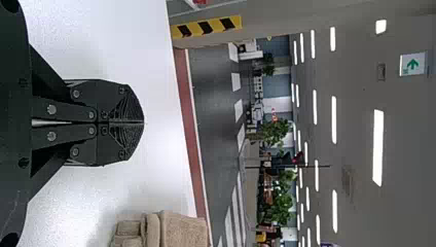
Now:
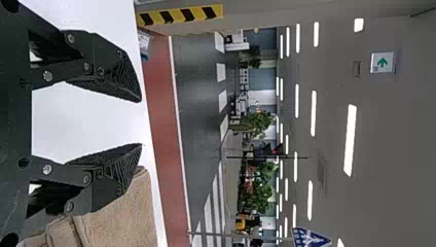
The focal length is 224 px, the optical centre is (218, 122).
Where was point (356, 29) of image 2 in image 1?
[378, 31]
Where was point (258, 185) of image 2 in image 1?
[278, 195]
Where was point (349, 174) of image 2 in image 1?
[379, 183]
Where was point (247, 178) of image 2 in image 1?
[265, 188]
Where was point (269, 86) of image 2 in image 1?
[285, 93]
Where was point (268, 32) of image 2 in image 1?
[281, 39]
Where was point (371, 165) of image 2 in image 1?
[405, 174]
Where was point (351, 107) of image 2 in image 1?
[377, 112]
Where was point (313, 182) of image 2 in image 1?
[337, 192]
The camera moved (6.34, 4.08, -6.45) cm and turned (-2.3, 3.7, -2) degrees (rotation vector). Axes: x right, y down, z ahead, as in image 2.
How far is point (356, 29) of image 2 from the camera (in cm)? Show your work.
Match in image 1: (378, 31)
Lens distortion: small
Without the rotation = (378, 31) rotated by (2.3, -3.7, 2) degrees = (363, 30)
Shift in x = 363 - 356 = 7 px, too small to triangulate
Estimated depth ≈ 346.6 cm
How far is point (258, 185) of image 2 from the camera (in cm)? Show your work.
Match in image 1: (278, 195)
Lens distortion: small
Without the rotation = (278, 195) rotated by (2.3, -3.7, 2) degrees = (260, 186)
Shift in x = 260 - 258 = 2 px, too small to triangulate
Estimated depth ≈ 1090.0 cm
